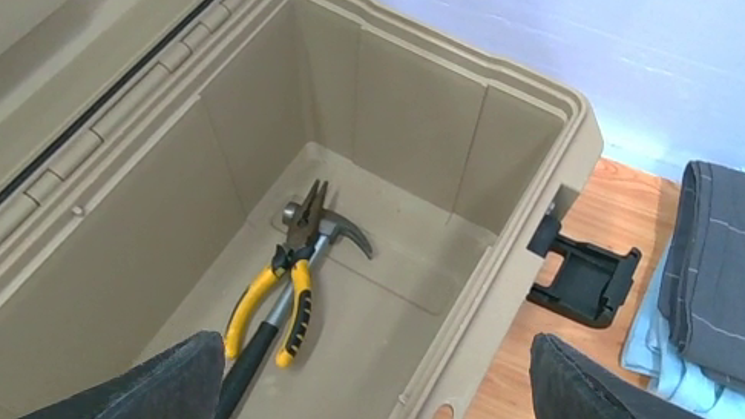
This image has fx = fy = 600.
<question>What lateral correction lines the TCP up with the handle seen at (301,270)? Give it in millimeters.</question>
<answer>Just about 70mm left.</answer>
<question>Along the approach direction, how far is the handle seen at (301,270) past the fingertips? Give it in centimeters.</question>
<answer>21.5cm from the fingertips.</answer>
